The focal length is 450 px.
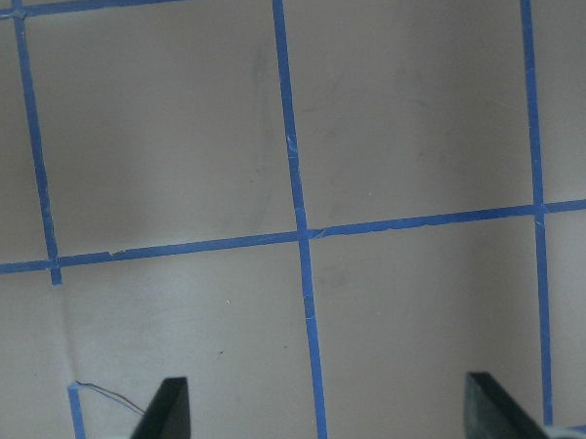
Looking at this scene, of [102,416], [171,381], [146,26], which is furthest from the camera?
[102,416]

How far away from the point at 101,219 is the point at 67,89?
0.128 m

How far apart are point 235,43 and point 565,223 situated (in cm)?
37.2

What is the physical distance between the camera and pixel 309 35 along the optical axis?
43.3 cm

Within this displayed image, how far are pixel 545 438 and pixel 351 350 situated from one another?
14.20 inches

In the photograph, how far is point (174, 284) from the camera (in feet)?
1.480

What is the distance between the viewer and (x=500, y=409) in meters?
0.120

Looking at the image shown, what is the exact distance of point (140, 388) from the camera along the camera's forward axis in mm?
460

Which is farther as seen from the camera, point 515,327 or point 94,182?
point 515,327

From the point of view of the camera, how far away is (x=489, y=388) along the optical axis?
13.1cm

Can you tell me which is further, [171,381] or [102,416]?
[102,416]

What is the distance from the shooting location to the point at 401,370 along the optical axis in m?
0.468

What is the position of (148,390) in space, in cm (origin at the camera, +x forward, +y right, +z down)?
(46.1, -14.7, 17.5)

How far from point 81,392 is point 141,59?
1.106 feet

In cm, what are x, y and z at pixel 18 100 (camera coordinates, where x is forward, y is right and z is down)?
(42.9, -26.1, -11.3)

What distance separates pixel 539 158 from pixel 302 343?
30.1cm

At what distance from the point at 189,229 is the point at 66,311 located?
0.486ft

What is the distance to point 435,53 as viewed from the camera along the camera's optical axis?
1.439ft

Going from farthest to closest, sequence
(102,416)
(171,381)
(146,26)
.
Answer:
(102,416) → (146,26) → (171,381)

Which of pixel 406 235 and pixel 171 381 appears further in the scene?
pixel 406 235

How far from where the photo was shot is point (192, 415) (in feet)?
1.525

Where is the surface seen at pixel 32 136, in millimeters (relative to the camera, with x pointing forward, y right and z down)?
(433, -249, -80)

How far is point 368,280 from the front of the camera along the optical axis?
45.8cm
